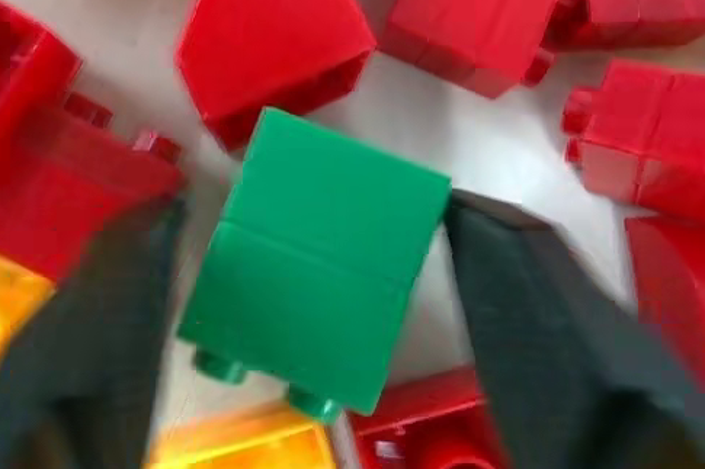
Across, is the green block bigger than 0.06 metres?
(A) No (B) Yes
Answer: A
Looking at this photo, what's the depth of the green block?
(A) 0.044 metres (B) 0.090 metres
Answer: B
